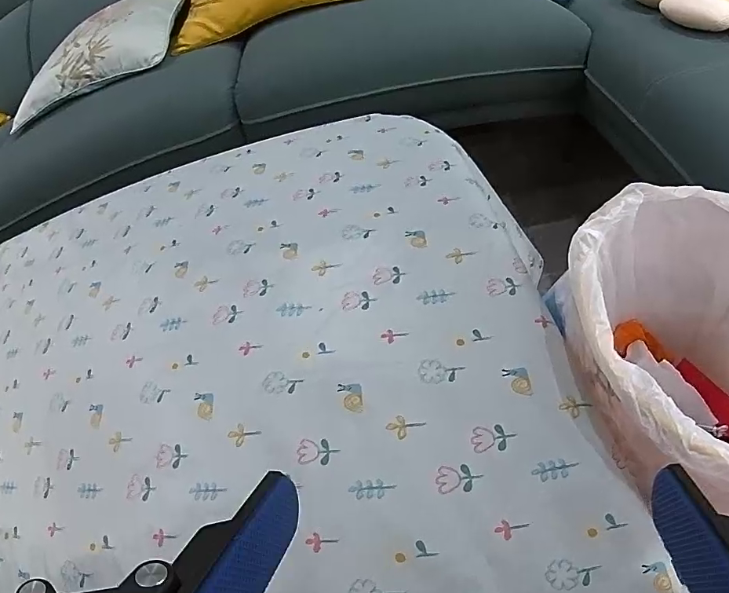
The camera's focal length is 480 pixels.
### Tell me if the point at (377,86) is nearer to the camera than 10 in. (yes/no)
no

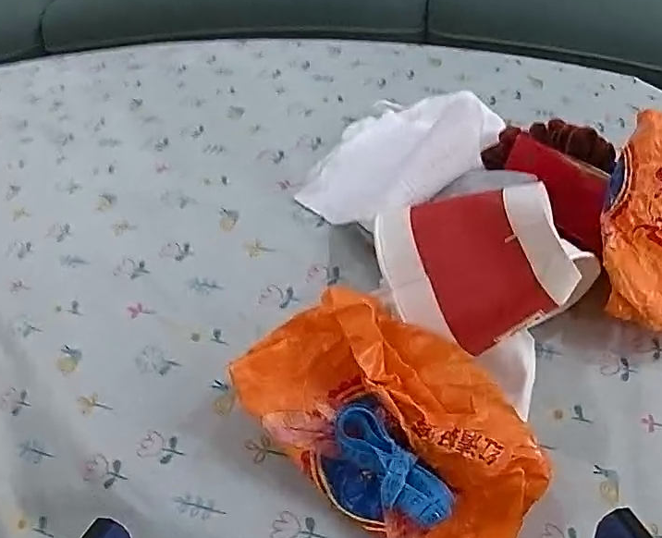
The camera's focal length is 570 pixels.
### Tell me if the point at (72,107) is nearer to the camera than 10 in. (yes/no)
no

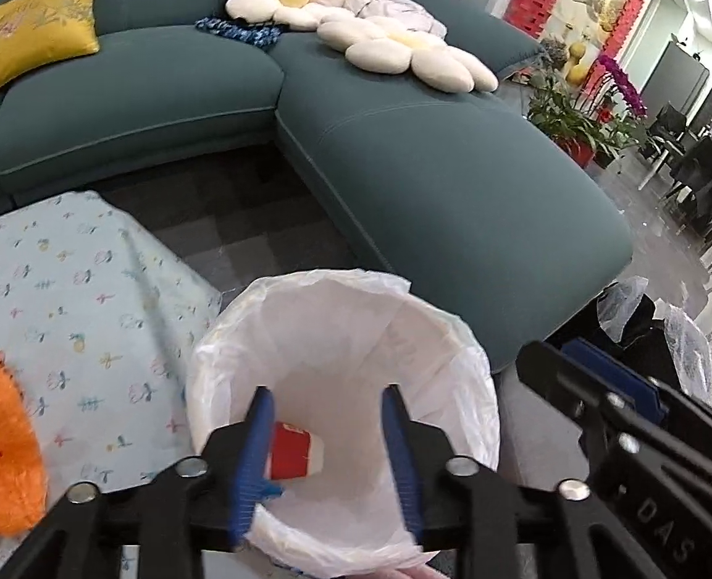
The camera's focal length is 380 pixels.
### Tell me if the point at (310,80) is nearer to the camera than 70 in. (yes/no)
yes

